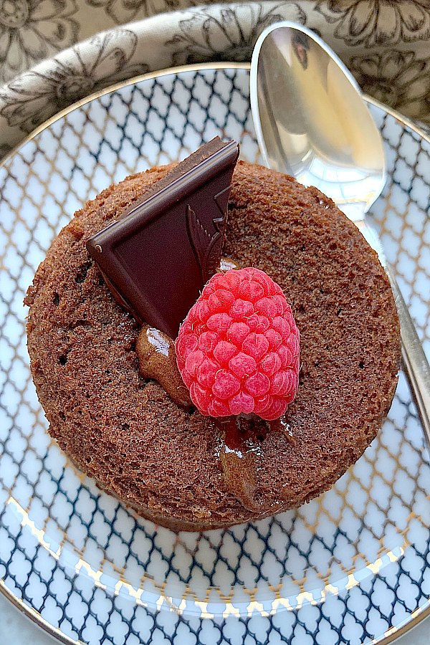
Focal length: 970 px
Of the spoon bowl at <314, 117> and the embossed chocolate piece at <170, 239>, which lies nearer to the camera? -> embossed chocolate piece
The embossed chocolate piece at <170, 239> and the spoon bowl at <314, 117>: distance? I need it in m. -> 0.06
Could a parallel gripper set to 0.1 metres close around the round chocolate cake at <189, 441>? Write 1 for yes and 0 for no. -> 1
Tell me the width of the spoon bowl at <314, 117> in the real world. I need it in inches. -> 1
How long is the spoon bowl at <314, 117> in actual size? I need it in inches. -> 2
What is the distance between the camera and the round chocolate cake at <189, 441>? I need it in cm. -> 19
